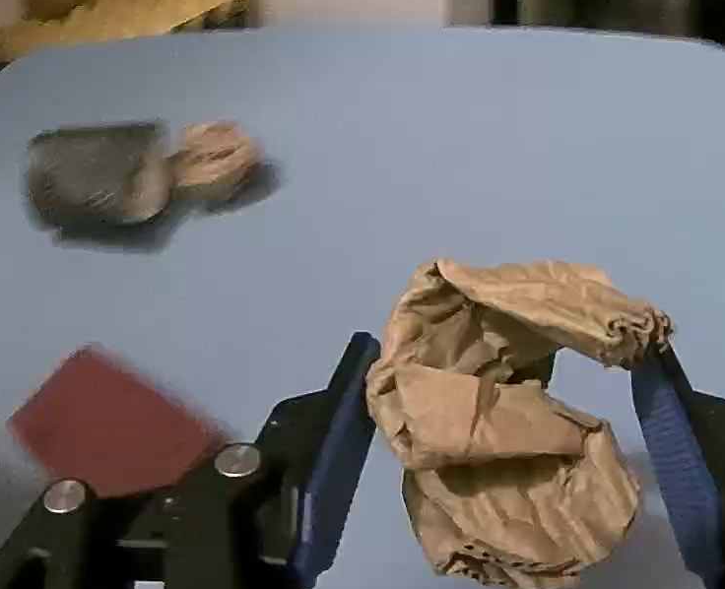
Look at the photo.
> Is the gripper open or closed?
Open, around an object
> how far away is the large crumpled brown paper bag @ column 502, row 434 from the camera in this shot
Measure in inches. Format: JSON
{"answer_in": 3.8}
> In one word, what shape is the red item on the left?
Square
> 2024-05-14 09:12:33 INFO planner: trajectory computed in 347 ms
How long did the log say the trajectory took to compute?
347 ms
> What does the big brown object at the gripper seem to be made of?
It seems to be made of crumpled paper.
